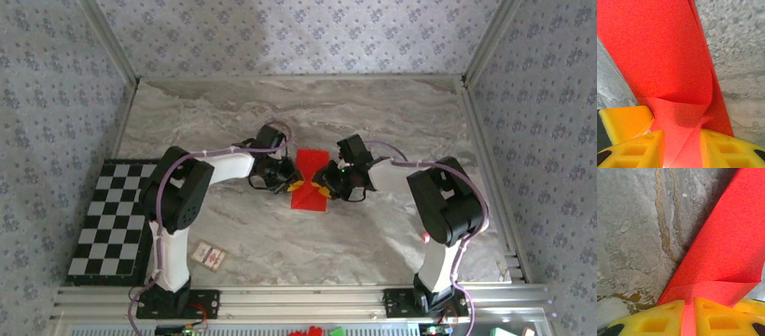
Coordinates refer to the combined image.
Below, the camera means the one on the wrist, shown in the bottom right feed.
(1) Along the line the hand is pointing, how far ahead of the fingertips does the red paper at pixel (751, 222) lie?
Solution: 1.9 cm
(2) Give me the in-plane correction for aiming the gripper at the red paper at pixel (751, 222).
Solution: right by 3.5 cm and up by 4.3 cm
